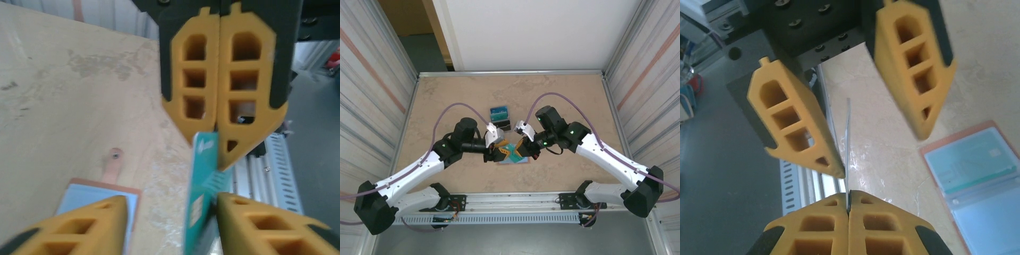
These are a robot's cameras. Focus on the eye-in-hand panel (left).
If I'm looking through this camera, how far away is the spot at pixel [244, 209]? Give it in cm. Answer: 7.3 centimeters, roughly.
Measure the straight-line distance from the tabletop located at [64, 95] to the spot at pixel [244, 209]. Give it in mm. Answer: I get 419 millimeters.
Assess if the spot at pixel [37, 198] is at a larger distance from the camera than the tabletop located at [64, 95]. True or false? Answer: False
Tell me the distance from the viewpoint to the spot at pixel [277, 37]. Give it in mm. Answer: Depth: 70 millimeters.
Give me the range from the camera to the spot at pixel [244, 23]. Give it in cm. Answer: It's roughly 7.3 centimeters from the lens.
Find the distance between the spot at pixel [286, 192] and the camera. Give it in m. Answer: 0.354 meters or so.
